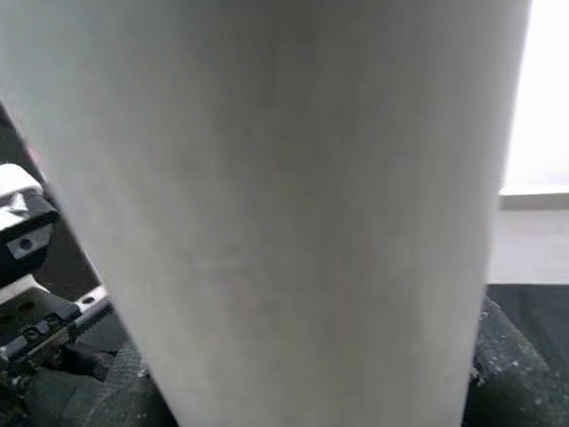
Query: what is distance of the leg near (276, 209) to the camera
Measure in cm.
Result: 4.1 centimetres, roughly.
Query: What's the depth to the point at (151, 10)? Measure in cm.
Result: Its depth is about 3.4 centimetres.
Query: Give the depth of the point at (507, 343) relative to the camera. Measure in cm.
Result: It's roughly 6.4 centimetres from the lens.
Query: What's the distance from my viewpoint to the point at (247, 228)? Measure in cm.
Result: Estimated at 4.2 centimetres.
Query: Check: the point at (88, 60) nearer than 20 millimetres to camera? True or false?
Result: false
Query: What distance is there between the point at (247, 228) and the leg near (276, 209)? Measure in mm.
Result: Roughly 4 millimetres.
